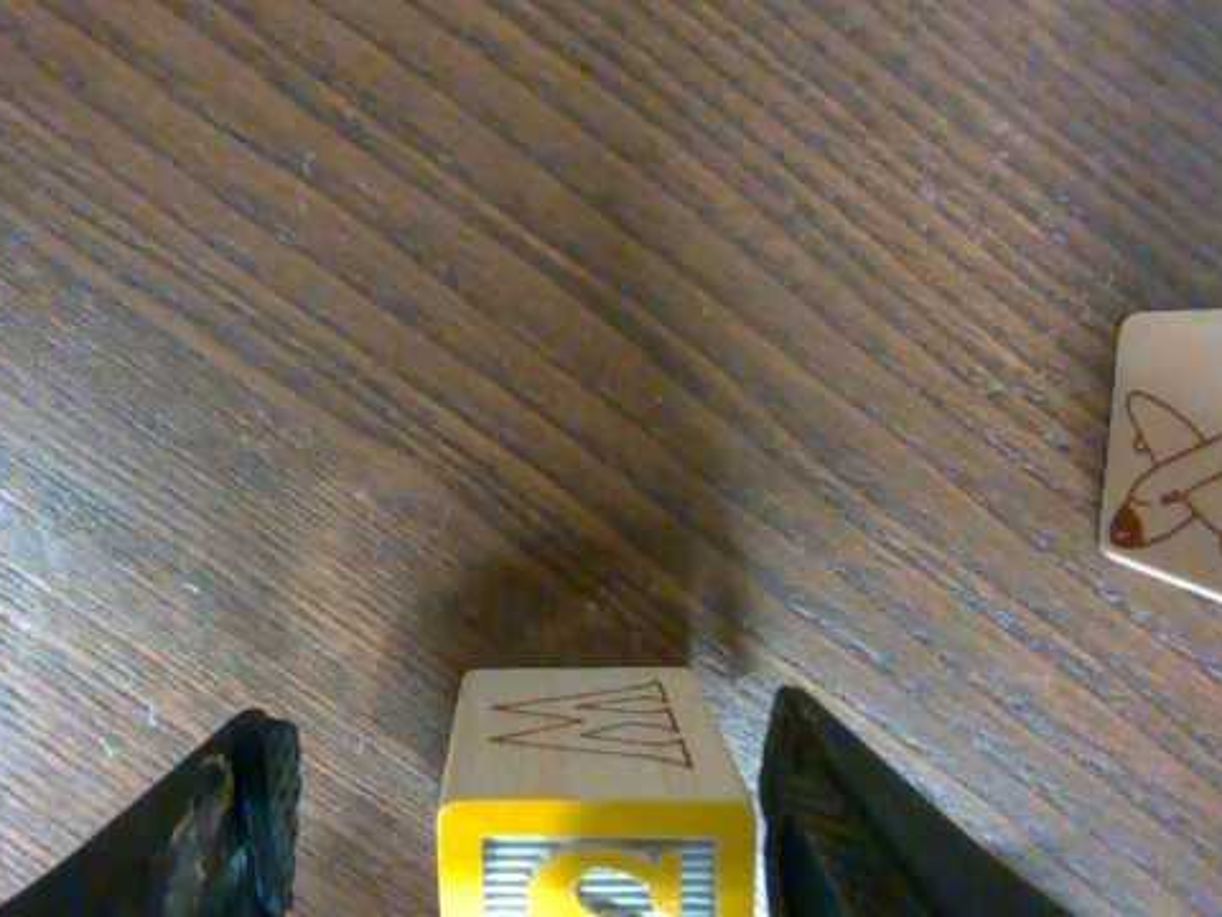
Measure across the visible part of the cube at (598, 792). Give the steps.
Real size ≈ 2.9 cm
Endpoints: (444, 792), (747, 792)
Size in pixels = 747 - 444 = 303 px
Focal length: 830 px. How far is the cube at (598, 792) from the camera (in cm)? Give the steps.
Depth = focal length × real size / size in pixels = 830 × 2.9 / 303 = 7.9 cm
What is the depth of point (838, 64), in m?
0.10
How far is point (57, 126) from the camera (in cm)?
10.4
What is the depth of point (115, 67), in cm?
10.3
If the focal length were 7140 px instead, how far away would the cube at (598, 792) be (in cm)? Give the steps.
Depth = focal length × real size / size in pixels = 7140 × 2.9 / 303 = 68.3 cm
